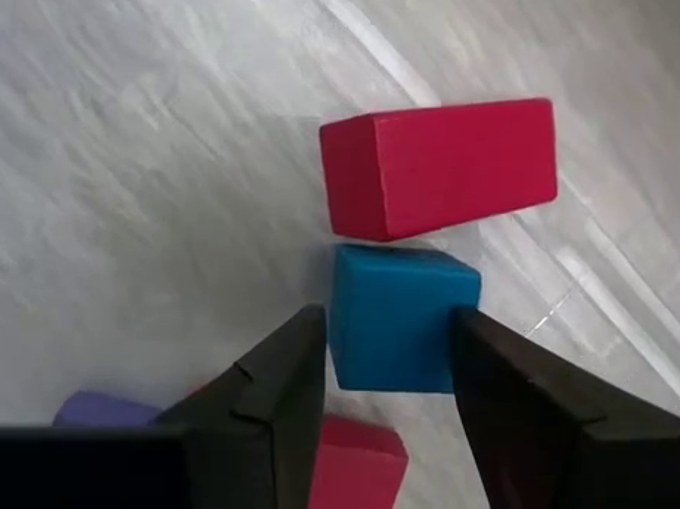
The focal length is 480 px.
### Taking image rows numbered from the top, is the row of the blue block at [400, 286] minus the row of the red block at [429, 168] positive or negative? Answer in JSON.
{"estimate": "positive"}

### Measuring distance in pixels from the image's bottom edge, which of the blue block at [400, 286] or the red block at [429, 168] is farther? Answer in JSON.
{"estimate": "the red block"}

